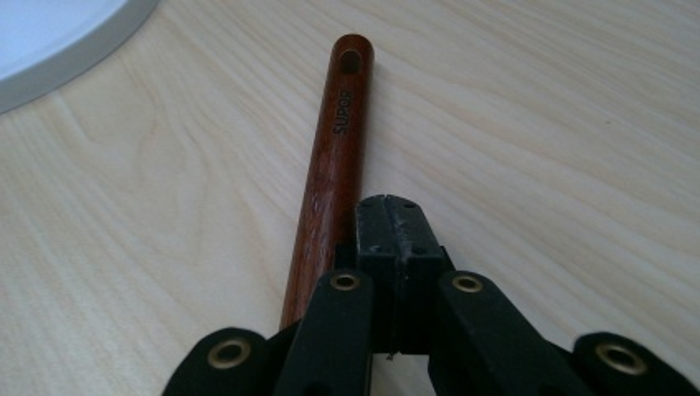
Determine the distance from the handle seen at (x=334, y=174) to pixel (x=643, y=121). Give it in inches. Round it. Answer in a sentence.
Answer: A straight line from the handle seen at (x=334, y=174) to pixel (x=643, y=121) would be 5 inches long.
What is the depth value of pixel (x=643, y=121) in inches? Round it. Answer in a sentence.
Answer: In this image, the depth of pixel (x=643, y=121) is roughly 6 inches.
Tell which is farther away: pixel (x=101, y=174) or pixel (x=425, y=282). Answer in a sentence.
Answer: Between pixel (x=101, y=174) and pixel (x=425, y=282), the more distant from the lens is pixel (x=101, y=174).
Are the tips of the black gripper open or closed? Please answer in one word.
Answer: Closed
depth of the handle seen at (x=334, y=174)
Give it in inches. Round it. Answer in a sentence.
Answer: Relative to the camera, the handle seen at (x=334, y=174) sits at a depth of 4 inches.
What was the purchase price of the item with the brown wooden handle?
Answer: The photo cannot show that.
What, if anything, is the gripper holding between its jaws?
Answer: Nothing.
